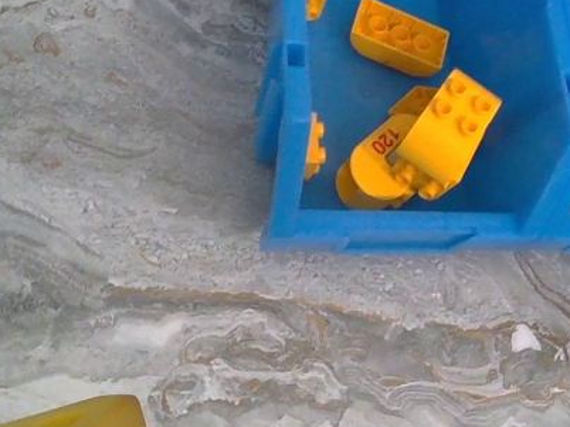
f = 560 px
Taking depth into account, what's the distance between the surface at (104, 314) and the surface at (370, 222)? Reply in plain English.
=> The surface at (370, 222) lies at a distance from the surface at (104, 314) of about 148 mm.
distance camera the surface at (285, 175)
Reply in plain English.
=> The camera's distance to the surface at (285, 175) comes out to 243 mm.
The surface at (481, 121) — depth? Reply in plain English.
=> In camera coordinates, the surface at (481, 121) has a depth of 278 mm.
Can you tell how far the surface at (474, 187) is from the camera? Reply in plain English.
=> From where the picture was taken, the surface at (474, 187) is about 338 mm away.
Depth estimate for the surface at (104, 314), please. Reply in plain English.
=> The surface at (104, 314) is at a depth of 305 mm.
Which has the lower depth value, the surface at (370, 222) or the surface at (420, 104)? Reply in plain English.
=> In the comparison between the surface at (370, 222) and the surface at (420, 104), the closer to the camera is the surface at (370, 222).
Find the depth of the surface at (406, 258). Reply in plain English.
=> The surface at (406, 258) has a depth from the camera of 342 mm.
What's the length of the vector from the surface at (285, 175) to the surface at (474, 187)? Reply in plain English.
=> distance from the surface at (285, 175) to the surface at (474, 187) is roughly 151 mm
